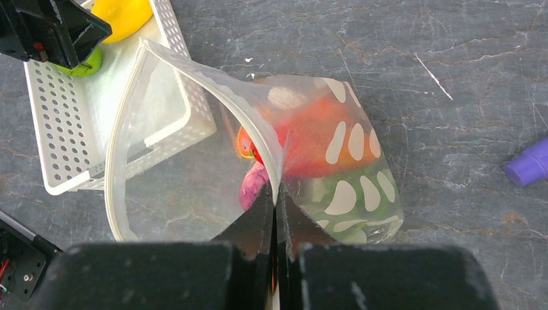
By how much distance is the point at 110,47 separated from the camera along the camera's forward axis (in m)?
0.48

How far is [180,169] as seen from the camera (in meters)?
0.40

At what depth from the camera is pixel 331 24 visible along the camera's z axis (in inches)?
15.12

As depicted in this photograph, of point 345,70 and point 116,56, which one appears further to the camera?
point 116,56

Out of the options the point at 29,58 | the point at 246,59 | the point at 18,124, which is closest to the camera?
the point at 29,58

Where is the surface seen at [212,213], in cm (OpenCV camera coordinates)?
(-7.7, 7.4, 38.3)

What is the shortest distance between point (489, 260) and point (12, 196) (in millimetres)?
666

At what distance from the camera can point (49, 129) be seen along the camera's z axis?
398 mm

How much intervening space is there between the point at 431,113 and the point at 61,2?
39.1 cm

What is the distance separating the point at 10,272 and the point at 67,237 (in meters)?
0.10

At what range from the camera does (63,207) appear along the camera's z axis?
456 mm

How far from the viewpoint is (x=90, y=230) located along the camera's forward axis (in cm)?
43.3

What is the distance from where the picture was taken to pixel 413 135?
0.33m

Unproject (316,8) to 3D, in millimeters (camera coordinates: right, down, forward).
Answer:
(57, -193, 395)

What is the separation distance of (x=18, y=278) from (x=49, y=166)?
7.95 inches

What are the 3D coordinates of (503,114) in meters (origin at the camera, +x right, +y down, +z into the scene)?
(0.239, -0.042, 0.308)

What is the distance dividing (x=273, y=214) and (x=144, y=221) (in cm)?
35.3

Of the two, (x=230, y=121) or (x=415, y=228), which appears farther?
(x=230, y=121)

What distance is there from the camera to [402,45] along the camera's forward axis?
1.156 ft

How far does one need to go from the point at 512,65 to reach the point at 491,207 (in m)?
0.15

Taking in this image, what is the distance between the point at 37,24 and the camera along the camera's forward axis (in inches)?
11.38

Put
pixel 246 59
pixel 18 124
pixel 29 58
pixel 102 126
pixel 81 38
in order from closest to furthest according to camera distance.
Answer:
1. pixel 29 58
2. pixel 81 38
3. pixel 246 59
4. pixel 102 126
5. pixel 18 124
